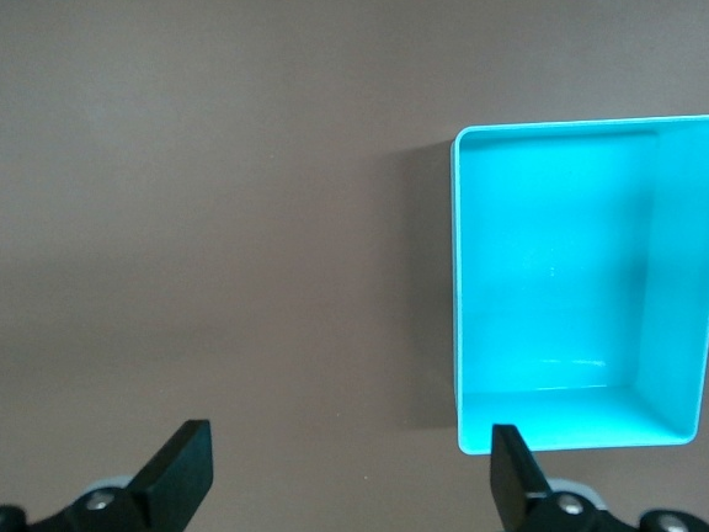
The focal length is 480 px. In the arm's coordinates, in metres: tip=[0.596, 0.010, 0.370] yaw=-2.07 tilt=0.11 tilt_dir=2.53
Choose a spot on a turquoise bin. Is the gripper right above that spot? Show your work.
Turquoise bin: pixel (587, 222)
Where the gripper would land: (377, 239)
Gap right in the image ≈ 0.232 m
Gap up in the image ≈ 0.017 m
Image right, in the arm's axes = (cos(yaw), sin(yaw)) = (cos(-2.07), sin(-2.07)) = (-0.479, -0.878)
Image up, in the arm's axes = (-sin(yaw), cos(yaw)) = (0.878, -0.479)
Move = gap right * image right + gap up * image up = 0.232 * (-0.479, -0.878) + 0.017 * (0.878, -0.479) = (-0.096, -0.212) m
Goal = tip + move = (0.596, 0.010) + (-0.096, -0.212) = (0.500, -0.202) m
Length of the move = sqrt((-0.096)^2 + (-0.212)^2) = 0.233 m
Lined up (within 0.02 m)? 0.233 >= 0.02, so no
